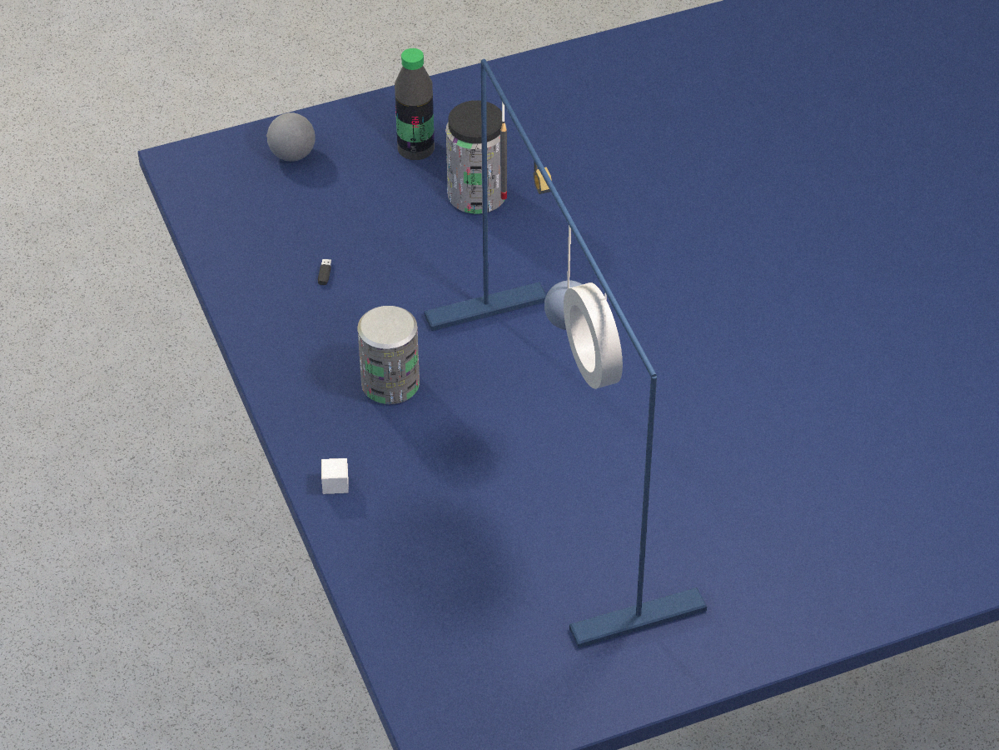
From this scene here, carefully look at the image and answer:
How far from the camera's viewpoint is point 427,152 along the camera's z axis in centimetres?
330.9

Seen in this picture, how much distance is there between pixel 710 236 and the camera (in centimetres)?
320.7

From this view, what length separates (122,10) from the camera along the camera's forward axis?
4.86 m

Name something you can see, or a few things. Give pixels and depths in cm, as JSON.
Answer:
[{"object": "bottle", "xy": [414, 107], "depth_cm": 324.2}, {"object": "USB stick", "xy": [325, 272], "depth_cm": 315.0}]

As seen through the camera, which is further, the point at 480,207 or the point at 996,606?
the point at 480,207

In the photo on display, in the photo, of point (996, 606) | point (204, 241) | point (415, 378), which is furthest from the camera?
point (204, 241)

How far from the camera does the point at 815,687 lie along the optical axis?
371.9 centimetres

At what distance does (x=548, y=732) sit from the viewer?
2.67 m

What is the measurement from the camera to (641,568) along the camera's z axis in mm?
2694

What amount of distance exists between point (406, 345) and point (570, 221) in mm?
391

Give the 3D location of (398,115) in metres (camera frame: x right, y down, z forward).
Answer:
(-0.139, -0.356, 3.268)

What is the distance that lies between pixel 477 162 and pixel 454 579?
63.0 centimetres

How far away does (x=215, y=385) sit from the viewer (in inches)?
163.67

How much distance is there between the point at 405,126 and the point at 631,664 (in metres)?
0.91

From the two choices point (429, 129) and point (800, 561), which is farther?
point (429, 129)

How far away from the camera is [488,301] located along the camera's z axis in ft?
10.18

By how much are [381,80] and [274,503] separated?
43.10 inches

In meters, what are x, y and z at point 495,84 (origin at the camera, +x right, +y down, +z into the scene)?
(-0.004, -0.338, 2.774)
